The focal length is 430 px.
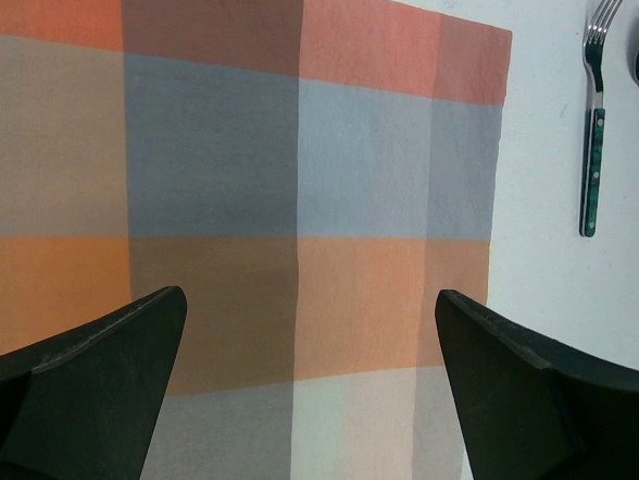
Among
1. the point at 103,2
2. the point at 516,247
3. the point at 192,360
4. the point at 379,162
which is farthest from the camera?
the point at 516,247

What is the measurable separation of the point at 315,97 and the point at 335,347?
0.568 feet

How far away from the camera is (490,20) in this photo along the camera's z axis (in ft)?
1.075

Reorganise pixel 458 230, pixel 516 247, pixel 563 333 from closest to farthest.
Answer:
pixel 458 230 → pixel 516 247 → pixel 563 333

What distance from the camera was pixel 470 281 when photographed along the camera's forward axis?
1.123 ft

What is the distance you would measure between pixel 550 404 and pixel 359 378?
25.4 cm

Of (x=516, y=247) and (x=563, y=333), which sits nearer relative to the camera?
(x=516, y=247)

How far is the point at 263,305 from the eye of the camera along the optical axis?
28.2 cm

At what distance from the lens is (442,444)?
351 mm

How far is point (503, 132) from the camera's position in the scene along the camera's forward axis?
34.3 centimetres

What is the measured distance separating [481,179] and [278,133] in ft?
0.555

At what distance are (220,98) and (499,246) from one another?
24.9 cm

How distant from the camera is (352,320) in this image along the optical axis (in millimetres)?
308

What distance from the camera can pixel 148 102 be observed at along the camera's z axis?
9.62 inches

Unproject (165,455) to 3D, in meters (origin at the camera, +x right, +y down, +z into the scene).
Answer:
(-0.098, 0.138, 0.268)

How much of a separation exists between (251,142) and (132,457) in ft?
0.647

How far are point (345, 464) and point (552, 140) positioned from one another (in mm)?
318

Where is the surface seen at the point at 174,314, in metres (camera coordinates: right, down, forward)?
(-0.049, 0.025, 0.142)

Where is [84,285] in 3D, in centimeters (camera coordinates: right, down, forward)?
(-13.4, 2.6, 24.1)

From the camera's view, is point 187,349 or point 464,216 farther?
point 464,216

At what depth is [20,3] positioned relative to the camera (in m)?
0.218

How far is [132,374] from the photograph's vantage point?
11.0cm

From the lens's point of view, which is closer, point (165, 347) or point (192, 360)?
point (165, 347)
